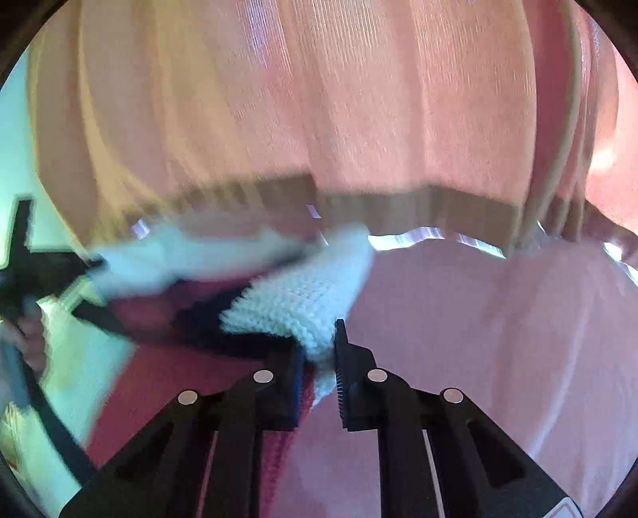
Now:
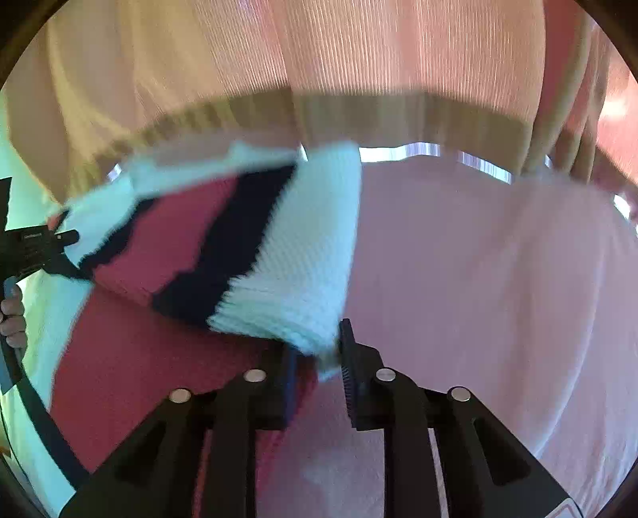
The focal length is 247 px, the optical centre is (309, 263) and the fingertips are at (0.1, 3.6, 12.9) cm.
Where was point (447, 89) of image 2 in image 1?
[449, 181]
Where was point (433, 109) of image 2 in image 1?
[436, 199]
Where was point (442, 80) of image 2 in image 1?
[445, 174]
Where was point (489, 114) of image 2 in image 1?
[484, 200]
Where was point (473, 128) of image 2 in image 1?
[471, 211]
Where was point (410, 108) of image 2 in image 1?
[417, 198]
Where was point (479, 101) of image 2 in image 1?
[476, 190]
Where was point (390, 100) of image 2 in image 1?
[400, 194]
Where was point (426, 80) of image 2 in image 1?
[431, 174]
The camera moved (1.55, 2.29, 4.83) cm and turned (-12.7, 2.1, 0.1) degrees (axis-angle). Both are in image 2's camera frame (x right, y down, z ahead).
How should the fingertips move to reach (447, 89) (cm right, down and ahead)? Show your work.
Same point in image 1: (449, 181)
Lens distortion: too large to triangulate
Depth by eye ≈ 16.2 cm
Right of the camera ≈ 13.1 cm
Down from the camera ≈ -16.6 cm
From the fingertips = (right, down, depth) - fingertips = (13.1, -16.6, 16.2) - (0.1, 3.6, 12.9) = (13.0, -20.2, 3.3) cm
Would closing now pinch that exact spot? no
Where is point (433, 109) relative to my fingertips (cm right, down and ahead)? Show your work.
Same point in image 1: (436, 199)
Lens distortion: too large to triangulate
Depth by eye ≈ 18.8 cm
Right of the camera ≈ 12.3 cm
Down from the camera ≈ -15.4 cm
From the fingertips = (right, down, depth) - fingertips = (12.3, -15.4, 18.8) - (0.1, 3.6, 12.9) = (12.2, -19.0, 5.9) cm
Would closing now pinch that exact spot? no
